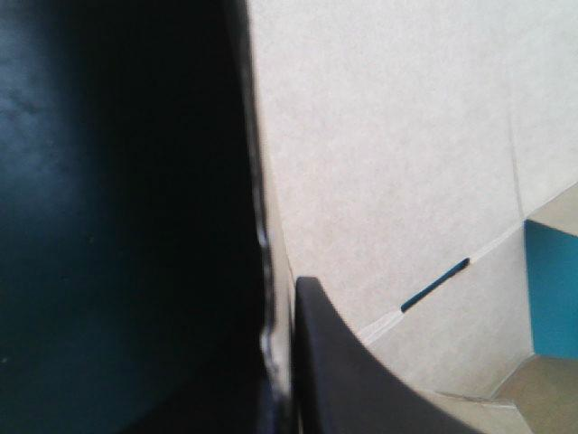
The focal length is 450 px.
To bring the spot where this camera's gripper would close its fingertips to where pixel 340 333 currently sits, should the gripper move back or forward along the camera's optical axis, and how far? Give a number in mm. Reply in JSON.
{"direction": "back", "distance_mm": 32}

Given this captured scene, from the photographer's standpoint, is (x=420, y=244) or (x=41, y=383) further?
(x=420, y=244)

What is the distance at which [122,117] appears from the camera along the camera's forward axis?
0.458 ft

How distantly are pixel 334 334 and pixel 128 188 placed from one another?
0.283 ft

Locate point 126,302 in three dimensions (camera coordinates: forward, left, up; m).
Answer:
(0.147, 0.052, -0.035)

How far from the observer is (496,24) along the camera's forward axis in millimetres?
259

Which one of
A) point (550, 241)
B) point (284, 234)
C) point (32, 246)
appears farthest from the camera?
point (550, 241)

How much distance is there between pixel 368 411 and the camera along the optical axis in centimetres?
6.3

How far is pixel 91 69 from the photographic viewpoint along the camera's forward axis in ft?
0.44

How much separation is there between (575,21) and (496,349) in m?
0.23

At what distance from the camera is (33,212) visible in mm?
129

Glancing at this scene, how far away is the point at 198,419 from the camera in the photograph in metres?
0.06

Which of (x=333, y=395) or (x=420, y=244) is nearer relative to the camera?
(x=333, y=395)

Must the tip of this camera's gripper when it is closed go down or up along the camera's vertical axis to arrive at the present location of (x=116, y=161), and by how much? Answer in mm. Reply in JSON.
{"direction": "up", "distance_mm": 42}

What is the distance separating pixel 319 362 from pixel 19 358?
0.10m

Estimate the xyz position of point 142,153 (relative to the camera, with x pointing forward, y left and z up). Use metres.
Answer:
(0.143, 0.046, 0.013)

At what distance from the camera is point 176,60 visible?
14.7 centimetres

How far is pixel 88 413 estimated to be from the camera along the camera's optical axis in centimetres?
14.5

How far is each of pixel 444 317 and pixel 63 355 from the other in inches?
7.86

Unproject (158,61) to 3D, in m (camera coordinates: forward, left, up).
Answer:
(0.144, 0.041, 0.043)

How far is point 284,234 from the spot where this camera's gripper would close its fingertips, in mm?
66

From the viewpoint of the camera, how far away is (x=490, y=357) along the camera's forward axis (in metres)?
0.29

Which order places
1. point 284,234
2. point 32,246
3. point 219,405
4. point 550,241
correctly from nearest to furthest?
point 219,405
point 32,246
point 284,234
point 550,241

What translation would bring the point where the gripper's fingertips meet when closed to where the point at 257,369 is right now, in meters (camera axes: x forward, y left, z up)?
(-0.044, 0.006, 0.002)

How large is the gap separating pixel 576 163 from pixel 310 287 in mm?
310

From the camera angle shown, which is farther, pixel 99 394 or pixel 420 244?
pixel 420 244

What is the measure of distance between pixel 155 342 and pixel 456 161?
0.596 ft
